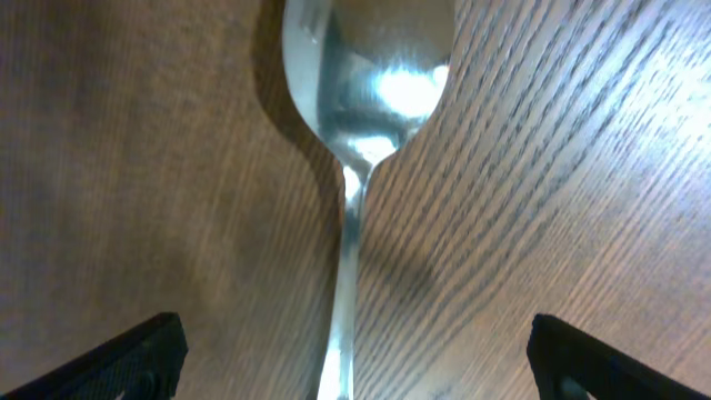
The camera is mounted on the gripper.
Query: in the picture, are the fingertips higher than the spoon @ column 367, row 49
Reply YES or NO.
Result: NO
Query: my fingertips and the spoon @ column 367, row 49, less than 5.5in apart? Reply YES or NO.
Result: YES
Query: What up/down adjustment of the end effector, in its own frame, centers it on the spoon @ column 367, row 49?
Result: up by 2.7in
